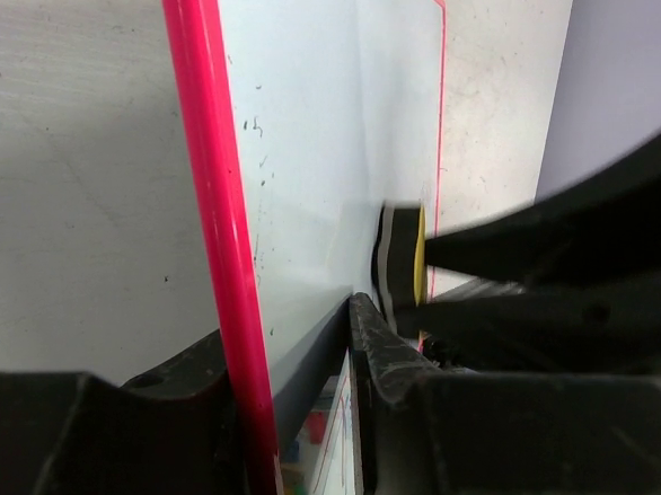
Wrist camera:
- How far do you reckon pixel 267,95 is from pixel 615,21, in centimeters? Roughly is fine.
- Estimated: 81 centimeters.
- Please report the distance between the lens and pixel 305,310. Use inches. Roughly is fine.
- About 4 inches.
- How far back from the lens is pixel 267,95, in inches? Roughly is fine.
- It's about 3 inches away.
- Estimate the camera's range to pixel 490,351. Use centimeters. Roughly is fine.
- 19 centimeters from the camera.
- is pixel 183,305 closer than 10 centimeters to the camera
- No.
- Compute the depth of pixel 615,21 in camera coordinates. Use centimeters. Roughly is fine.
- I'd estimate 68 centimeters.
